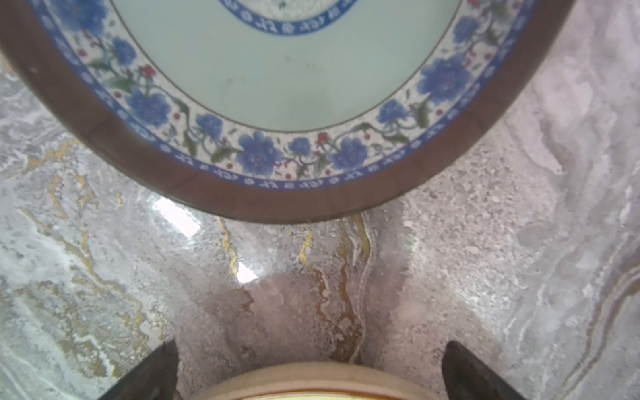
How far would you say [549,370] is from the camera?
13.2 cm

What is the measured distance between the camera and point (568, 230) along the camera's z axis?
11.1 centimetres

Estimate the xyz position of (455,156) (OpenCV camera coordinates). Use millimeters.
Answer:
(39, -12, 80)

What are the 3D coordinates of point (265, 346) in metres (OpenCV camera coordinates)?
(-0.024, 0.060, 0.118)

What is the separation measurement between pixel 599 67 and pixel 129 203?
167 millimetres

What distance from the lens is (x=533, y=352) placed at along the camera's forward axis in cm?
12.8

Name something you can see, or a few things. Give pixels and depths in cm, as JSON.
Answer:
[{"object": "blue-patterned plate", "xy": [261, 70], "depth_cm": 8.4}]

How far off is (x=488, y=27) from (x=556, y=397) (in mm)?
164

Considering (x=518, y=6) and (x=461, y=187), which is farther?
(x=461, y=187)

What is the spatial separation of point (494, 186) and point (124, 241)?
0.141 metres

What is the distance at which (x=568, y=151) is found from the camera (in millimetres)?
101

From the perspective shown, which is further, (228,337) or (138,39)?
(228,337)

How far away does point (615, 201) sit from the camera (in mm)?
108

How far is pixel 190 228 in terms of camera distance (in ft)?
0.330

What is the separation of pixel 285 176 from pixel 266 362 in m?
0.084

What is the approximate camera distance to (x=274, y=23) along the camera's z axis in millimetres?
80

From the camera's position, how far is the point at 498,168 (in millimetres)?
102

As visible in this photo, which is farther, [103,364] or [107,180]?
[103,364]
